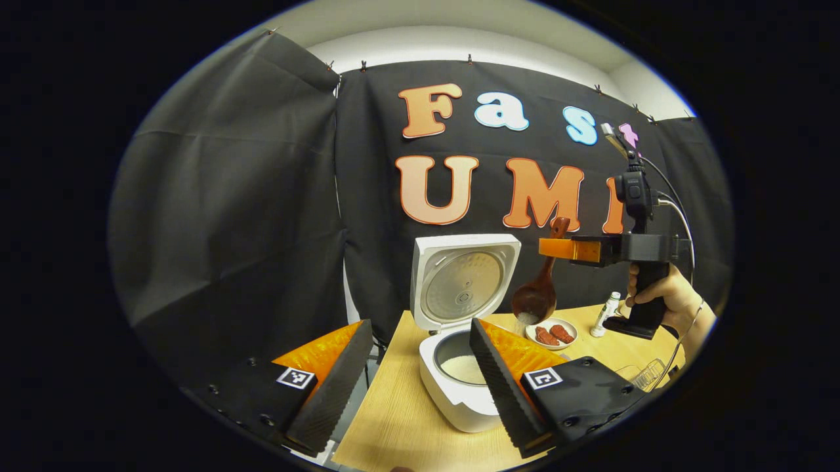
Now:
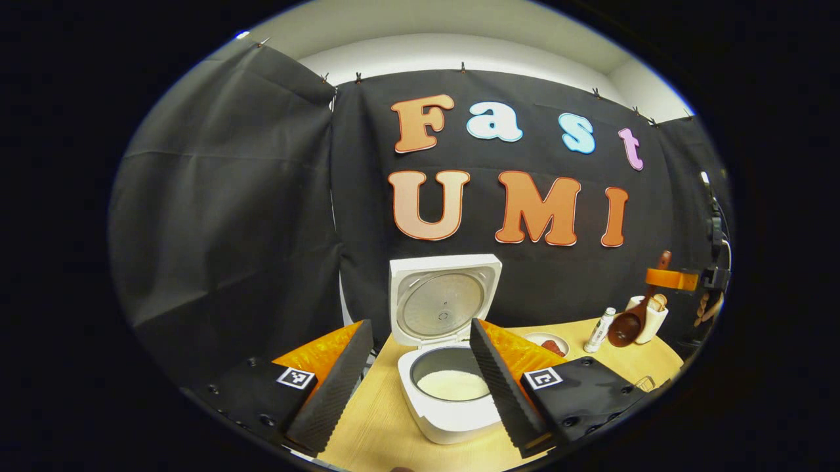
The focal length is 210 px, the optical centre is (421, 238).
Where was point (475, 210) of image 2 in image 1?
[483, 195]
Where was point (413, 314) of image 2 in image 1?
[435, 296]
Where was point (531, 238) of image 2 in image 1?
[537, 224]
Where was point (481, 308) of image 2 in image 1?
[498, 290]
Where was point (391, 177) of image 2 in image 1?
[399, 161]
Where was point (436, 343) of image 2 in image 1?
[456, 327]
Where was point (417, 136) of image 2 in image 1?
[425, 122]
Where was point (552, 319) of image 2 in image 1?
[561, 303]
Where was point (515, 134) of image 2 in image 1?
[522, 124]
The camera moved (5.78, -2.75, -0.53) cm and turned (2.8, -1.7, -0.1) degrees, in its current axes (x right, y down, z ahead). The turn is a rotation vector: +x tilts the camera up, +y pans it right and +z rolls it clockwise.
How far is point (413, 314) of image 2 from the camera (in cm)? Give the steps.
Match in image 1: (435, 296)
Lens distortion: too large to triangulate
Depth ~ 40.2 cm
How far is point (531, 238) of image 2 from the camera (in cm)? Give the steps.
Match in image 1: (537, 224)
Lens distortion: too large to triangulate
Depth ~ 73.9 cm
